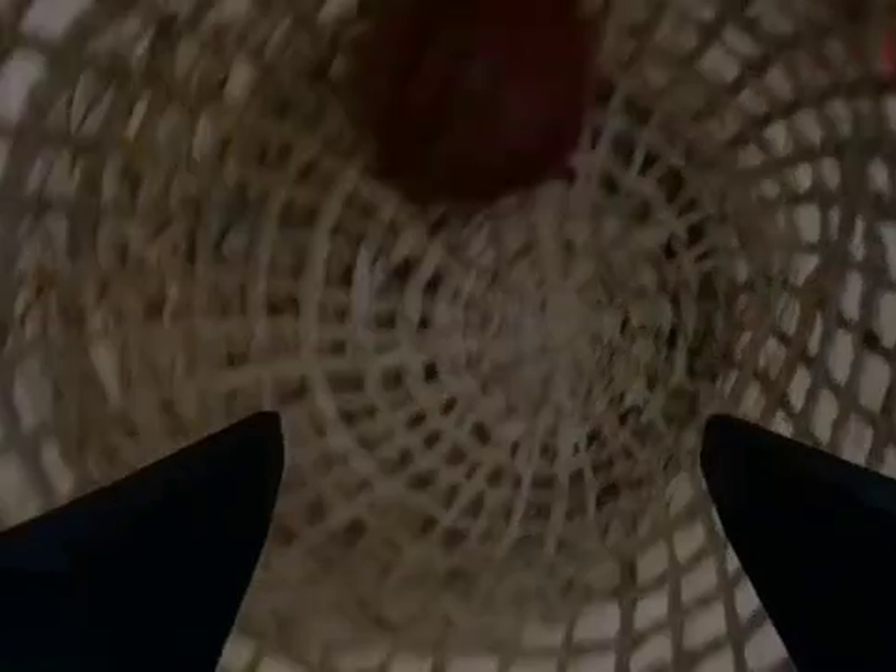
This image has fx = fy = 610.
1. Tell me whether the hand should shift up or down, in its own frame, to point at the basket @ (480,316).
Down
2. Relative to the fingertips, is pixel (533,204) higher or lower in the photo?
Higher
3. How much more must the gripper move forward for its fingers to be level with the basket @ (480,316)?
Approx. 15.6 centimetres
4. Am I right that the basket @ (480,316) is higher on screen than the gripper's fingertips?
Yes
